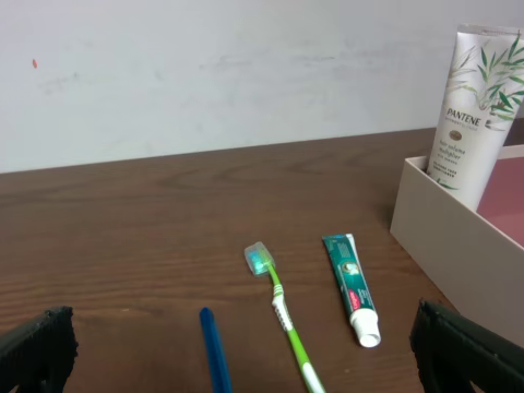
### To slide the white Pantene tube at (499, 52) until it touches the small toothpaste tube at (341, 249), which way, left or right, must the white Pantene tube at (499, 52) be pushed as seen in the image?
left

### Should the camera pan left to bring the small toothpaste tube at (341, 249) to the centre of the shot?
no

### If the white Pantene tube at (499, 52) gets towed away from the middle of the image, which side goes first, right or left?
right

